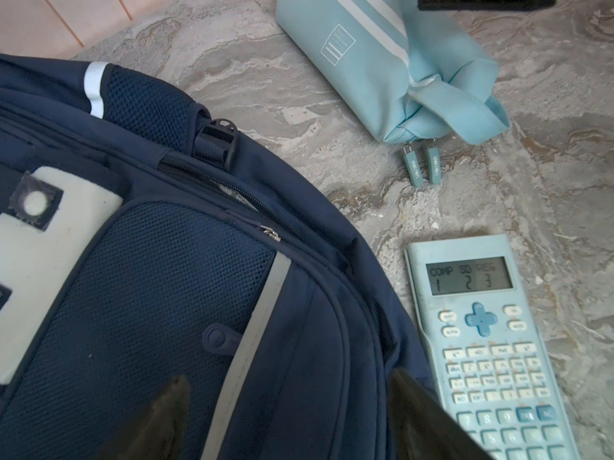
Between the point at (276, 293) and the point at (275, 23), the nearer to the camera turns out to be the point at (276, 293).
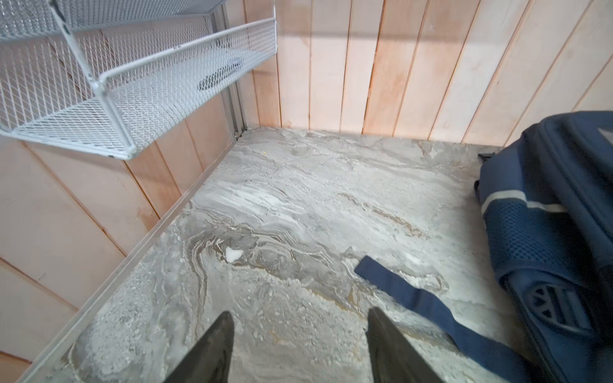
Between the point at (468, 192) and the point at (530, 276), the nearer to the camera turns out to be the point at (530, 276).
